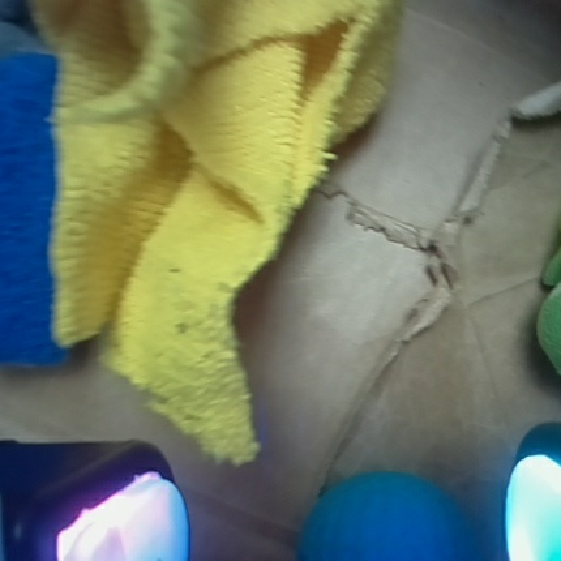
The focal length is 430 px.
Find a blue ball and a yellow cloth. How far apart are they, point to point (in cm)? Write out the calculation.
Blue ball: at (386, 544), depth: about 7.8 cm
Yellow cloth: at (206, 107), depth: about 8.3 cm
Offset in the image plane: about 9.0 cm
Depth offset = 8.3 - 7.8 = 0.5 cm
Total distance = sqrt(offset in the image plane^2 + depth offset^2) = sqrt(9.0^2 + 0.5^2) = 9.0 cm
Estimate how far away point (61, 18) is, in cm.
6.8
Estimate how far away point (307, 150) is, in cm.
8.6
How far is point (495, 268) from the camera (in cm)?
11.9
